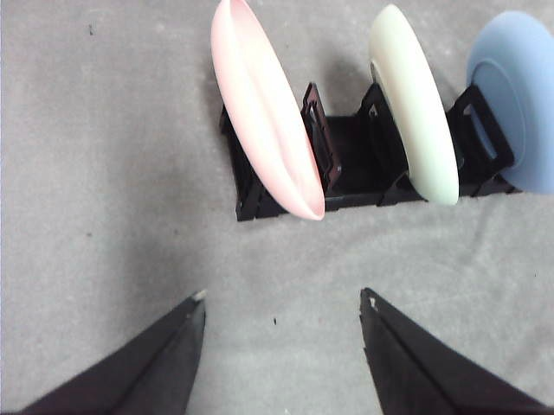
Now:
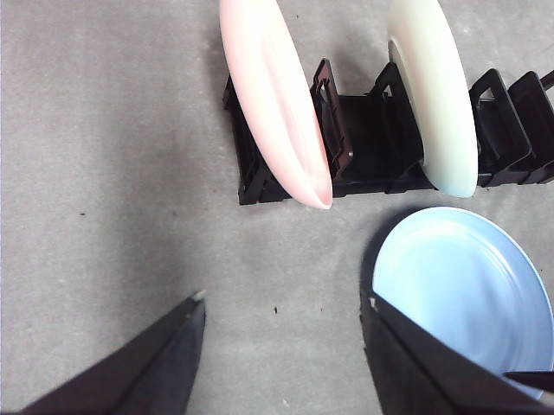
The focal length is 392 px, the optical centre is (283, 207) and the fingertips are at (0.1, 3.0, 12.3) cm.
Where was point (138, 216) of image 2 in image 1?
[141, 235]
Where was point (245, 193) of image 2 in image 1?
[242, 209]
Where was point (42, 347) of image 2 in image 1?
[52, 362]
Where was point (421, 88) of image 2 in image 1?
[401, 105]
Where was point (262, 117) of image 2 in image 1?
[252, 134]
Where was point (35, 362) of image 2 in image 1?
[45, 376]
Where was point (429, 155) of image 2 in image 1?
[413, 166]
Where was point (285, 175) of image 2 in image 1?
[278, 189]
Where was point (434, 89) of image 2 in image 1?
[412, 104]
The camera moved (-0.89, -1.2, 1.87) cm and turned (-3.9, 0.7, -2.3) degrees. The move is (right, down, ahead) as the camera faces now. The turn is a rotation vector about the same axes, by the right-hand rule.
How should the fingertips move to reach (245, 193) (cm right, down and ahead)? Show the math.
Match in image 1: (242, 209)
Lens distortion: small
Without the rotation = (242, 209) rotated by (3.9, -0.7, 2.3) degrees = (238, 181)
Disparity in y = 181 - 193 = -12 px
Pixels from centre = 181 - 207 = -26 px
Depth = (focal length * move down - pixels from centre * move ahead) / disparity = (392 * (-1.2) - (-26) * 1.87) / (-12) = (-470.4 - (-48.62)) / (-12) = -421.78 / (-12) = 35.1 cm
Right of the camera = (x - centre x) * depth / focal length = (245 - 283) * 35.1 / 392 = -3.4 cm
Down from the camera = (y - centre y) * depth / focal length = (193 - 207) * 35.1 / 392 = -1.3 cm
From the fingertips = (right, down, depth) - fingertips = (-3.4, -1.3, 35.1) - (0.1, 3.0, 12.3) = (-3.5, -4.3, 22.8) cm
Would the fingertips close on that exact spot? no
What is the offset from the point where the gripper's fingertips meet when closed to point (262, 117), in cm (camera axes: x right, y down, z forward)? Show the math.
Match in image 1: (252, 134)
Lens distortion: small
Without the rotation = (252, 134) rotated by (3.9, -0.7, 2.3) degrees = (250, 105)
Disparity in x = 250 - 262 = -12 px
Pixels from centre = 250 - 283 = -33 px
Depth = (focal length * move right - pixels from centre * move ahead) / disparity = (392 * (-0.89) - (-33) * 1.87) / (-12) = (-348.88 - (-61.71)) / (-12) = -287.17 / (-12) = 23.9 cm
Right of the camera = (x - centre x) * depth / focal length = (262 - 283) * 23.9 / 392 = -1.3 cm
Down from the camera = (y - centre y) * depth / focal length = (117 - 207) * 23.9 / 392 = -5.5 cm
From the fingertips = (right, down, depth) - fingertips = (-1.3, -5.5, 23.9) - (0.1, 3.0, 12.3) = (-1.4, -8.5, 11.6) cm
Would the fingertips close on that exact spot? no
